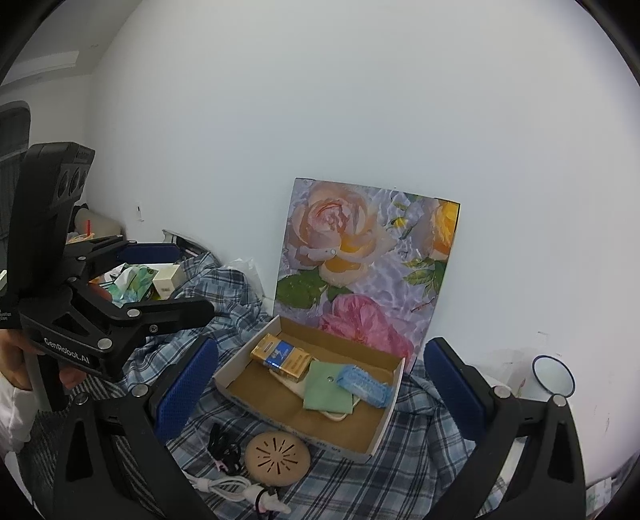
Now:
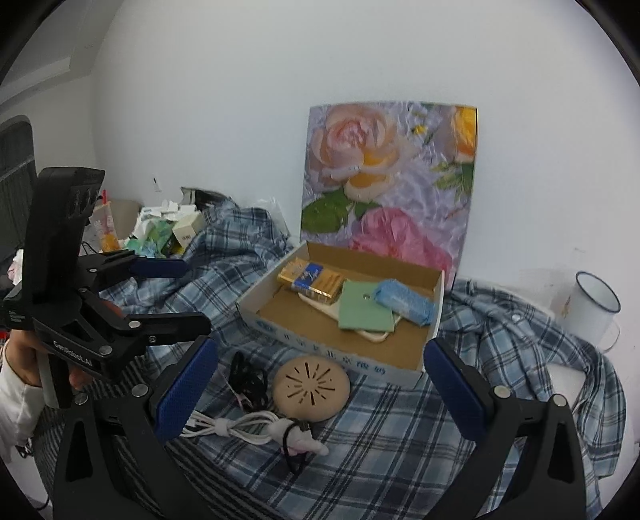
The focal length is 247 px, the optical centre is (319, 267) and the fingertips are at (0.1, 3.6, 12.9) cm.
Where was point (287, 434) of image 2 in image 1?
[259, 497]
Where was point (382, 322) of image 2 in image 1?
[342, 404]
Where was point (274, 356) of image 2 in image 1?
[246, 428]
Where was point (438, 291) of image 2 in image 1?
[396, 375]
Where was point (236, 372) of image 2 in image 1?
[213, 444]
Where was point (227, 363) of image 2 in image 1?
[205, 431]
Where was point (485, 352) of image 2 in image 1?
[432, 434]
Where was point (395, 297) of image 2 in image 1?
[355, 384]
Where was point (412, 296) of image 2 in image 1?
[371, 383]
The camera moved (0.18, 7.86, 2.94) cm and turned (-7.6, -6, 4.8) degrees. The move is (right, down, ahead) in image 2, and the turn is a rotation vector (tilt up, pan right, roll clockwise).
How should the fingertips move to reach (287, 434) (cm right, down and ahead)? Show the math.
In image 1: (259, 497)
Lens distortion: too large to triangulate
Depth ≈ 16.2 cm
Right of the camera ≈ -2.5 cm
Down from the camera ≈ 13.2 cm
From the fingertips = (right, down, depth) - fingertips = (-2.5, 13.2, 16.2) - (0.1, 3.6, 12.9) = (-2.6, 9.6, 3.3) cm
Is that point where the fingertips would close? no
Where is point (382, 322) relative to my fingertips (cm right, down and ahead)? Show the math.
In image 1: (342, 404)
Lens distortion: too large to triangulate
Depth ≈ 29.2 cm
Right of the camera ≈ 7.8 cm
Down from the camera ≈ 6.7 cm
From the fingertips = (right, down, depth) - fingertips = (7.8, 6.7, 29.2) - (0.1, 3.6, 12.9) = (7.7, 3.1, 16.3) cm
Is that point where the fingertips would close? no
